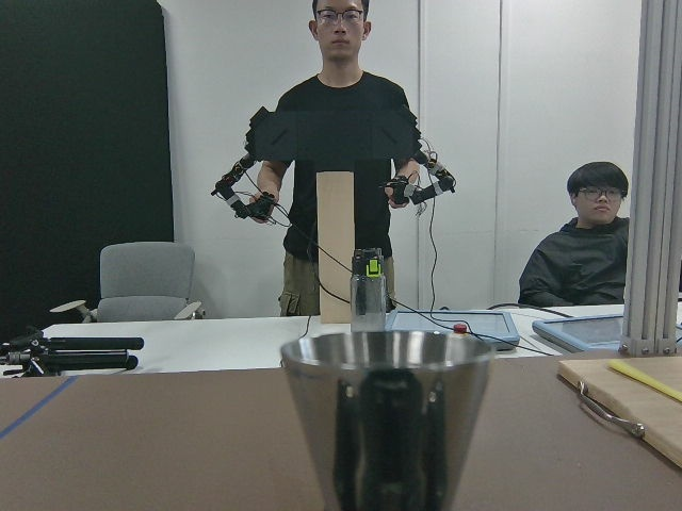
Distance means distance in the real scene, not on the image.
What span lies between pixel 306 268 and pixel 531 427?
1.21 m

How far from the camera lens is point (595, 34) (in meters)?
2.58

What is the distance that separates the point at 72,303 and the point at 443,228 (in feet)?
5.98

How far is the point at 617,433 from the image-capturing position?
0.48 meters

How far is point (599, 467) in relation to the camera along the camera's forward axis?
427 mm

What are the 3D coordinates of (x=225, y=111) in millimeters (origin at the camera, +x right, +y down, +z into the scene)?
(-583, -739, 2486)

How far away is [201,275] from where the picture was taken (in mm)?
2585

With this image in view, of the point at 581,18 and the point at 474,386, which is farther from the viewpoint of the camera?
the point at 581,18

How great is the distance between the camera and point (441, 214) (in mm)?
2646

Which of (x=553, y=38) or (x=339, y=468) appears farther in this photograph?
(x=553, y=38)

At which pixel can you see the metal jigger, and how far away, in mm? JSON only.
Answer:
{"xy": [386, 415], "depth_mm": 231}

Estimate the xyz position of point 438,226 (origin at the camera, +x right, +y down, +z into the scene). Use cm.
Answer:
(51.9, -17.2, 265.3)

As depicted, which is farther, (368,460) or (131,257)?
(131,257)

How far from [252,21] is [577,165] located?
185.0 centimetres

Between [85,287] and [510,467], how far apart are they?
2375mm

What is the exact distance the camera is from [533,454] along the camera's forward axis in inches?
17.84

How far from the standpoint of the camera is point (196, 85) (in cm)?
245.9

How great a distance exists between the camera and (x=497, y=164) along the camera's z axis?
2.63 meters
